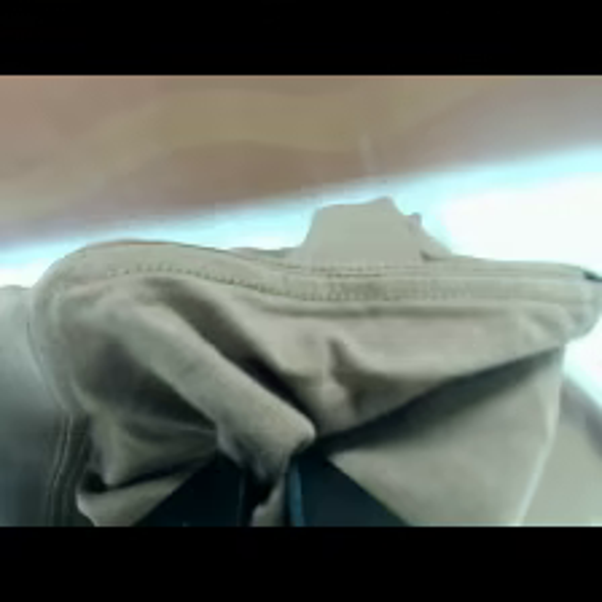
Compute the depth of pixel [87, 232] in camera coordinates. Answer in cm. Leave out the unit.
48.9

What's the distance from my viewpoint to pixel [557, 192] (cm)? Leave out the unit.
40.7

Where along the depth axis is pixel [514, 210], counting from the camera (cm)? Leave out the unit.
41.1

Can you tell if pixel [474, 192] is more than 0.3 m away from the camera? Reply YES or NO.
YES

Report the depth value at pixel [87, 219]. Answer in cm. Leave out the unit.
48.5

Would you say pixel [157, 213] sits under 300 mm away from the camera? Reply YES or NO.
NO

